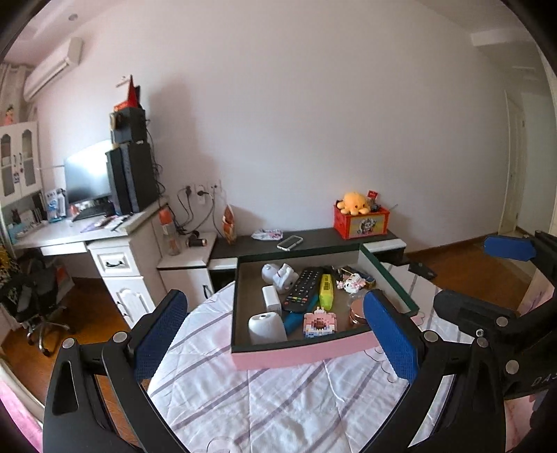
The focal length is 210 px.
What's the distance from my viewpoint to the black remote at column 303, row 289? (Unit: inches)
~14.7 in
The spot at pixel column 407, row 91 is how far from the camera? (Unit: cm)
~112.1 cm
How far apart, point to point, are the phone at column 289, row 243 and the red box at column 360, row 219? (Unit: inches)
~17.8 in
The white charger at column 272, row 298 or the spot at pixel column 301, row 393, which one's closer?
The spot at pixel column 301, row 393
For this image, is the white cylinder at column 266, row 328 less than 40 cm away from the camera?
Yes
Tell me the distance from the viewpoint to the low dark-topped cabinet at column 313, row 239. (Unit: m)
~1.292 m
